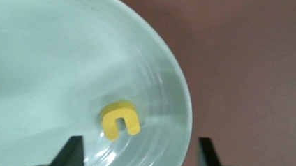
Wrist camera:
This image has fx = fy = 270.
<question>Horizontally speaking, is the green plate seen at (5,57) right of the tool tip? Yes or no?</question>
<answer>no</answer>
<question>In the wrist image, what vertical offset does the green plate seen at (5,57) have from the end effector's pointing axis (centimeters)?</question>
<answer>up: 5.8 cm</answer>
